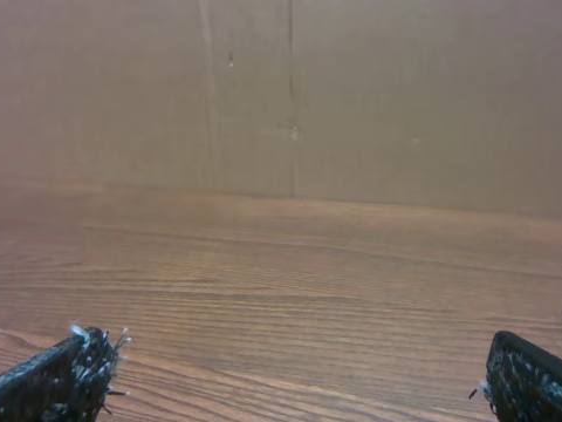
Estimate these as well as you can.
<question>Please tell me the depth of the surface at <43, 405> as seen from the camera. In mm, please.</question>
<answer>Approximately 71 millimetres</answer>
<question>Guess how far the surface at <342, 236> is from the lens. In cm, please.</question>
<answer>Approximately 53.0 centimetres</answer>
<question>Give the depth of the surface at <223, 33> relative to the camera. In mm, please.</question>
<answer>Approximately 590 millimetres</answer>
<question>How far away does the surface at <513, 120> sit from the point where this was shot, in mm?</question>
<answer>Approximately 514 millimetres</answer>
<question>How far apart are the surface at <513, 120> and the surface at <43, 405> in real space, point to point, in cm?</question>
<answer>Approximately 60.1 centimetres</answer>
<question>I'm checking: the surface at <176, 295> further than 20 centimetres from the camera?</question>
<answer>Yes</answer>
